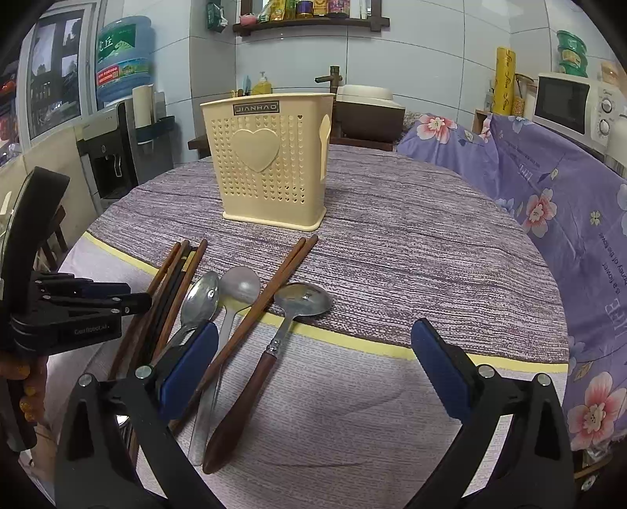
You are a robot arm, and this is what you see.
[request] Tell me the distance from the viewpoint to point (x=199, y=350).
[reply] approximately 8.5 cm
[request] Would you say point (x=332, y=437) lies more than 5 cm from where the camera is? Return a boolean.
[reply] true
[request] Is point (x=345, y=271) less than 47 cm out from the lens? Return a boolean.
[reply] true
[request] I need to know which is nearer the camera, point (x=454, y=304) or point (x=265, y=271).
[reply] point (x=454, y=304)
